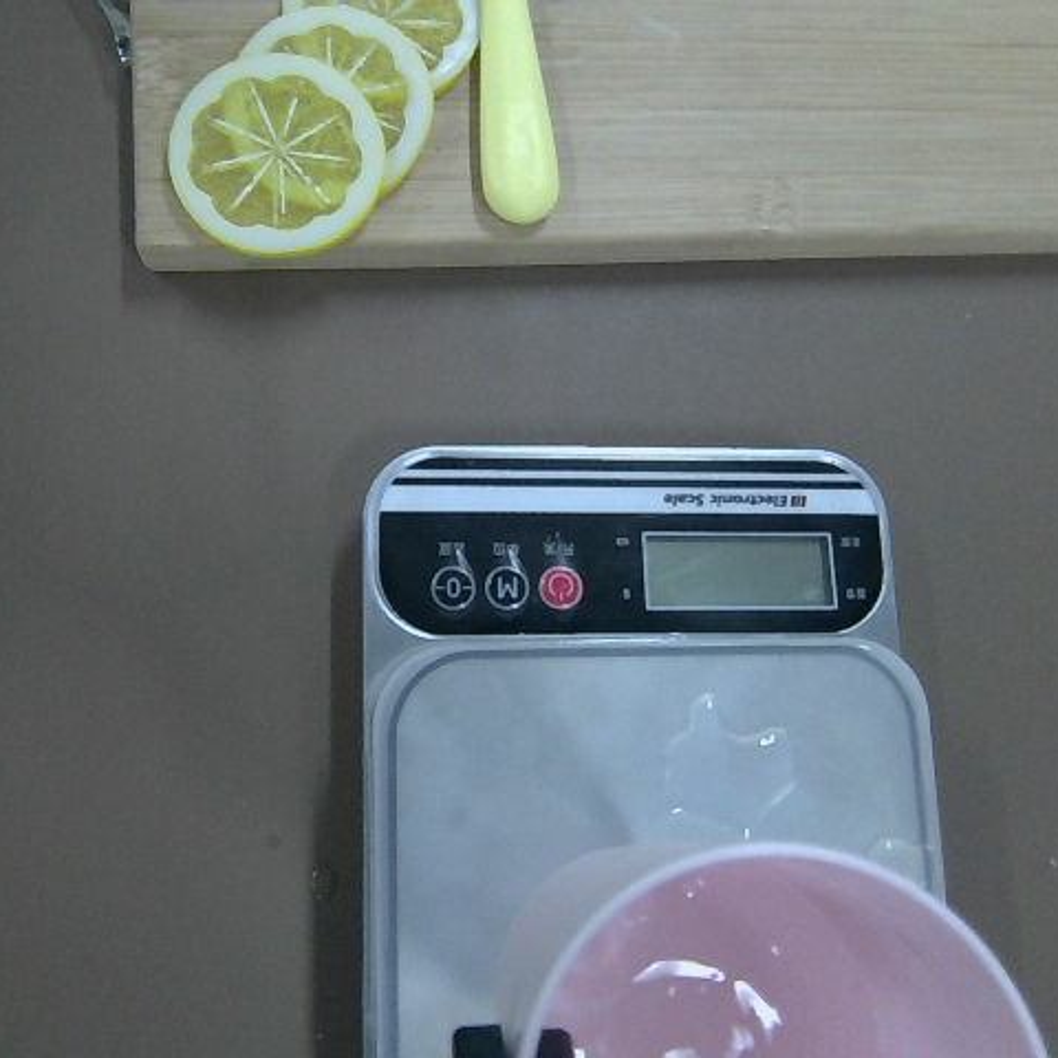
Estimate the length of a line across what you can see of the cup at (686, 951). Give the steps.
True size ≈ 9.4 cm
Endpoints: (508, 951), (988, 951)
Size in pixels = 988 − 508 = 480 px
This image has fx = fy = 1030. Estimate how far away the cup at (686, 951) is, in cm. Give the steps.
Depth = focal length × true size / size in pixels = 1030 × 9.4 / 480 = 20.2 cm
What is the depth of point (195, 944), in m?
0.271
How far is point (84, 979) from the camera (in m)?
0.266
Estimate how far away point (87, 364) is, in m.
0.293
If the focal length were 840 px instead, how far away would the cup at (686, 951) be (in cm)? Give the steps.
Depth = focal length × true size / size in pixels = 840 × 9.4 / 480 = 16.4 cm
